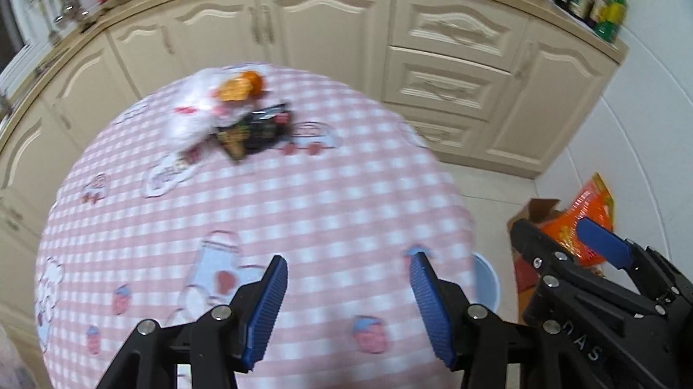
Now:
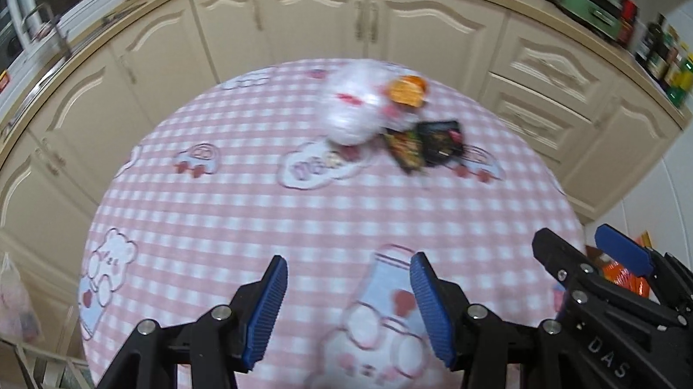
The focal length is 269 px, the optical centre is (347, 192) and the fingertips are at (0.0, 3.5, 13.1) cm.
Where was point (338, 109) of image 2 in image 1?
[174, 122]
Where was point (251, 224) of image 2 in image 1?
[125, 233]
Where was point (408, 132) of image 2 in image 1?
[238, 125]
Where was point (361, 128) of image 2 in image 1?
[192, 133]
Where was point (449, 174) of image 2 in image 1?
[276, 155]
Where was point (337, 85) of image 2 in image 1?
[178, 100]
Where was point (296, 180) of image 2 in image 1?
[153, 190]
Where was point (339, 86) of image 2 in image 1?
[179, 100]
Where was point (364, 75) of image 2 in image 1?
[200, 84]
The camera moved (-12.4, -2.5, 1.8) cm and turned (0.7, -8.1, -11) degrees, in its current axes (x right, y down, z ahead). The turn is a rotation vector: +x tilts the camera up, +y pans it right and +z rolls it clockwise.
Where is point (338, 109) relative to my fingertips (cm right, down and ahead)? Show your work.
Match in image 1: (174, 122)
Lens distortion: too large to triangulate
Estimated depth ~ 24.2 cm
Right of the camera ~ -0.8 cm
Down from the camera ~ -7.7 cm
From the fingertips = (right, down, depth) - fingertips = (-0.8, -7.7, 24.2) - (0.0, 3.5, 13.1) = (-0.8, -11.2, 11.1) cm
Between the fingers? no
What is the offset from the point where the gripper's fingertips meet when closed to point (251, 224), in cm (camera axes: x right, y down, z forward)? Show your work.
Match in image 1: (125, 233)
Lens distortion: too large to triangulate
Estimated depth ~ 22.2 cm
Right of the camera ~ -8.3 cm
Down from the camera ~ 2.8 cm
From the fingertips = (right, down, depth) - fingertips = (-8.3, 2.8, 22.2) - (0.0, 3.5, 13.1) = (-8.3, -0.7, 9.1) cm
Between the fingers? no
